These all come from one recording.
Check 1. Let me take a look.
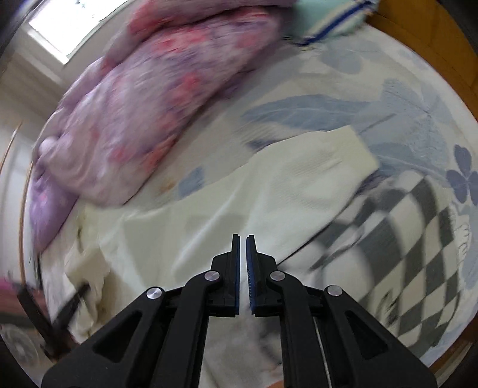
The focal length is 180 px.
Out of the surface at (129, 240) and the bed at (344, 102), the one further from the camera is the surface at (129, 240).
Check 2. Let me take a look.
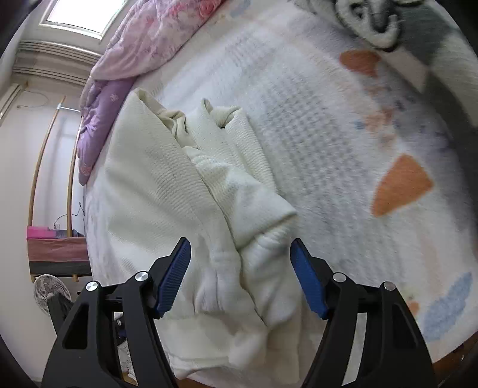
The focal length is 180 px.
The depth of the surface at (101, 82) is 22 inches.
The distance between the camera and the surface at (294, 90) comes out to 8 inches.
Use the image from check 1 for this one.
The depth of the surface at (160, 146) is 14 inches.
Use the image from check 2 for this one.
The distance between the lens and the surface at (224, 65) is 11 inches.
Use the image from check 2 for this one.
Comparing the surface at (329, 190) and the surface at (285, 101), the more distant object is the surface at (285, 101).
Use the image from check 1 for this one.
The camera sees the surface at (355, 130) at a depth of 11 inches.
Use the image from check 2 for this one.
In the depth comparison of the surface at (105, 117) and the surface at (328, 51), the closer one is the surface at (328, 51).
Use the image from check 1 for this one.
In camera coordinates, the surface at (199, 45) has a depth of 11 inches.
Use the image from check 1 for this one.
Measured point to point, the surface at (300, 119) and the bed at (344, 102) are 4 inches apart.
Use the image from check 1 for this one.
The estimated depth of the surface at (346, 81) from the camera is 12 inches.
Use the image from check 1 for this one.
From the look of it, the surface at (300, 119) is 12 inches from the camera.
